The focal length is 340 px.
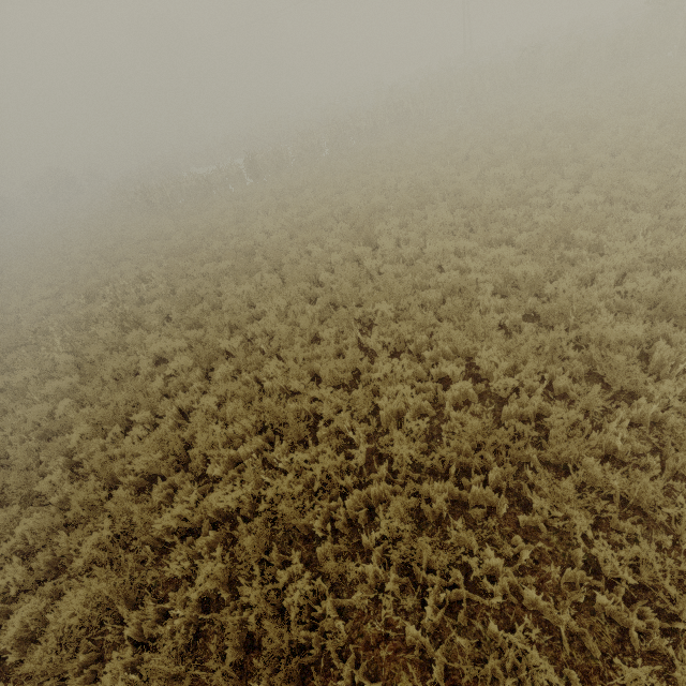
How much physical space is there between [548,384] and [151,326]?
10156 millimetres

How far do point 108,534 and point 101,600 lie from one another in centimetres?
88

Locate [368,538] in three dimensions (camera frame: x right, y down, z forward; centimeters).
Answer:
(34, 262, 459)

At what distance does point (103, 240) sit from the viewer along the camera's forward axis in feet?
66.2

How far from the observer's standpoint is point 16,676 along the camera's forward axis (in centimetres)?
444

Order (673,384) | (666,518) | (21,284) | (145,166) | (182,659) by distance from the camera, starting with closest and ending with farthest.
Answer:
(666,518) < (182,659) < (673,384) < (21,284) < (145,166)

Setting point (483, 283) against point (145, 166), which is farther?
point (145, 166)

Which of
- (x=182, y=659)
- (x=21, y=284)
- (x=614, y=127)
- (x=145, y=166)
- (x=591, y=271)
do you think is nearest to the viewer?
(x=182, y=659)

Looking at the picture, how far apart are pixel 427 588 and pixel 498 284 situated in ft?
19.8

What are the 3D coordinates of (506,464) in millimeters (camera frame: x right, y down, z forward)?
(2104, 1566, 4414)

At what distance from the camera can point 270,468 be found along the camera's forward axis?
581cm

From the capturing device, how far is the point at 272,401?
6426mm

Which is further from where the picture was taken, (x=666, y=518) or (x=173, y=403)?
(x=173, y=403)

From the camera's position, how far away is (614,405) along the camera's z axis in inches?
183

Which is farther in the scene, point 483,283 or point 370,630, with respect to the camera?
point 483,283

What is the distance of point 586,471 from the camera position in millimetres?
4238

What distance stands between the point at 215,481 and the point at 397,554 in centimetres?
339

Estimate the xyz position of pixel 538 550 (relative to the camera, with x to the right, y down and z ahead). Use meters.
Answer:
(2.29, 2.42, 4.01)

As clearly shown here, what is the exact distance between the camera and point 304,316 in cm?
792

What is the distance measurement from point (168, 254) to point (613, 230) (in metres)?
15.3
